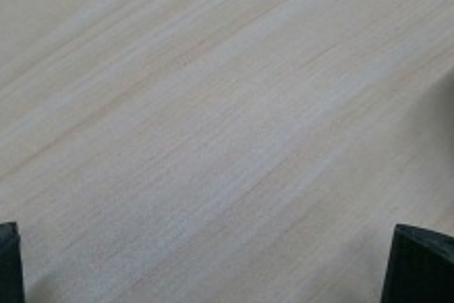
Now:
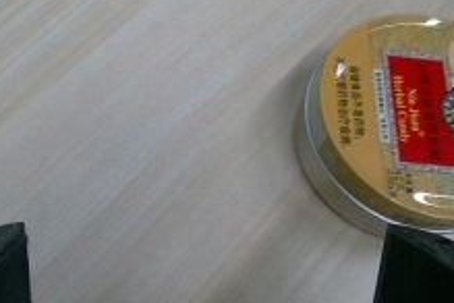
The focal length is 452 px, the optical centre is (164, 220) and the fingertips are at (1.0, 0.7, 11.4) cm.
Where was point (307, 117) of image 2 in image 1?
out of view
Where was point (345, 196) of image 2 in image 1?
out of view
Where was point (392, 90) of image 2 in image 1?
out of view
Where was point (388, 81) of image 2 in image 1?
out of view
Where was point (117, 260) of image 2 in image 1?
[250, 261]
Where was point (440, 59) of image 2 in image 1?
out of view
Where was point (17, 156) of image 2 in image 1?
[134, 139]
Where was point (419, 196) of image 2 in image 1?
out of view
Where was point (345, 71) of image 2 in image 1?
out of view
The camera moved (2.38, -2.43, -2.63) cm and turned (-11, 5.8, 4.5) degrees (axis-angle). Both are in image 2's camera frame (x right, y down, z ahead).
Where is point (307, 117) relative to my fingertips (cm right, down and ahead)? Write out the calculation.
Match in image 1: out of view, so can't triangulate
Depth by eye ≈ 13.8 cm
Right of the camera = (x − centre x) × depth / focal length = (307 − 164) × 13.8 / 452 = 4.4 cm
Down from the camera = (y − centre y) × depth / focal length = (117 − 220) × 13.8 / 452 = -3.1 cm
Offset = (right, down, depth) − fingertips = (4.4, -3.1, 13.8) − (1.0, 0.7, 11.4) = (3.4, -3.8, 2.4) cm
Would the fingertips close on that exact spot? no
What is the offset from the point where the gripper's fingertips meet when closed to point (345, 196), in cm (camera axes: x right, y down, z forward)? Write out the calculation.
Match in image 1: out of view, so can't triangulate
Depth by eye ≈ 13.3 cm
Right of the camera = (x − centre x) × depth / focal length = (345 − 164) × 13.3 / 452 = 5.3 cm
Down from the camera = (y − centre y) × depth / focal length = (196 − 220) × 13.3 / 452 = -0.7 cm
Offset = (right, down, depth) − fingertips = (5.3, -0.7, 13.3) − (1.0, 0.7, 11.4) = (4.3, -1.4, 1.9) cm
Would the fingertips close on that exact spot? no
